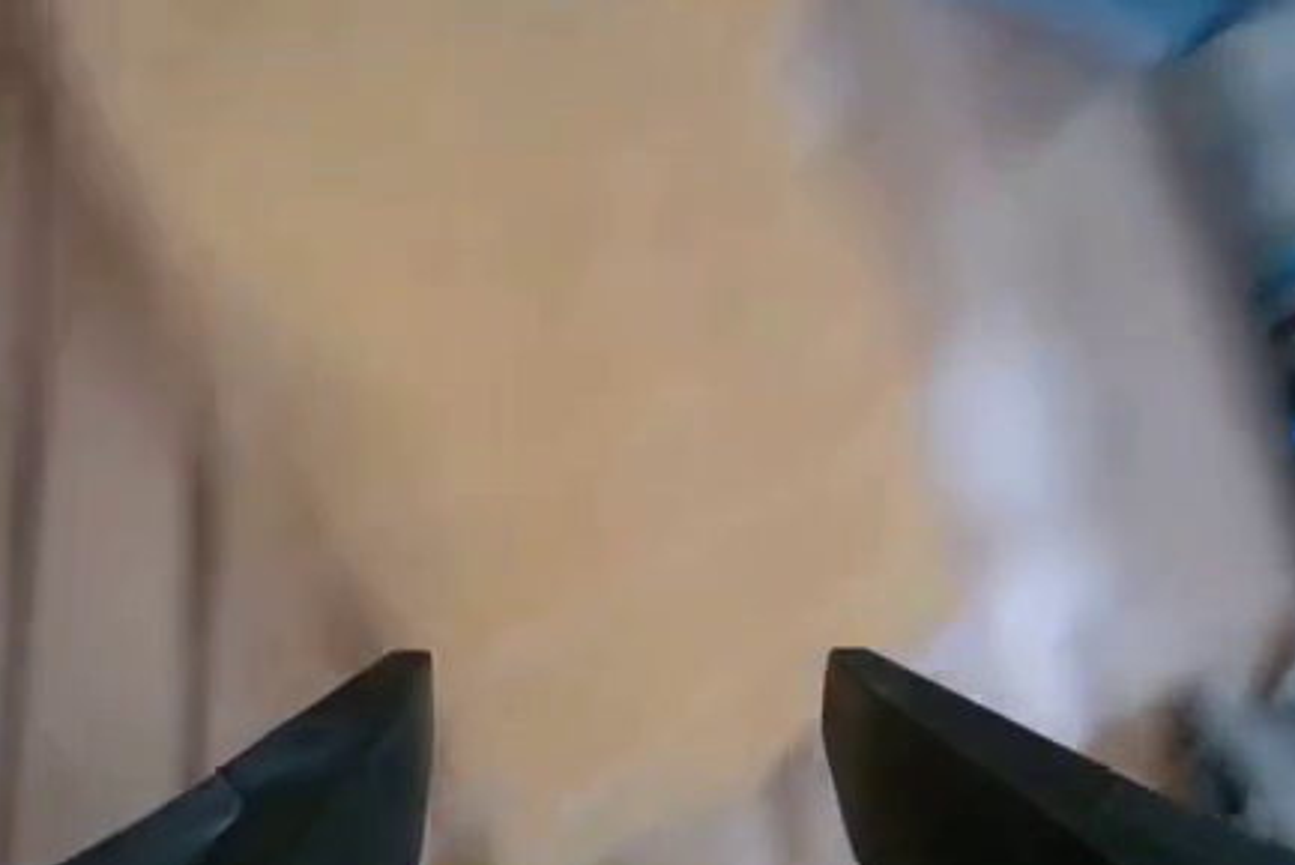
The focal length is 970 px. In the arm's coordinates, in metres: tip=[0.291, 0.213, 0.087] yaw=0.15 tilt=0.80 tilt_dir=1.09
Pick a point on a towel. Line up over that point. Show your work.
Towel: at (551, 390)
Spot straight below the gripper: (337, 737)
Error right in the image ≈ 0.055 m
Error up in the image ≈ 0.090 m
Image right, in the arm's axes = (cos(yaw), sin(yaw)) = (cos(0.15), sin(0.15)) = (0.989, 0.149)
Image up, in the arm's axes = (-sin(yaw), cos(yaw)) = (-0.149, 0.989)
Move = error right * image right + error up * image up = 0.055 * (0.989, 0.149) + 0.090 * (-0.149, 0.989) = (0.041, 0.097) m
New position = tip + move = (0.291, 0.213) + (0.041, 0.097) = (0.332, 0.310) m
Distance to move = sqrt(0.041^2 + 0.097^2) = 0.105 m
Lined up already (within 0.02 m)? 0.105 >= 0.02, so no
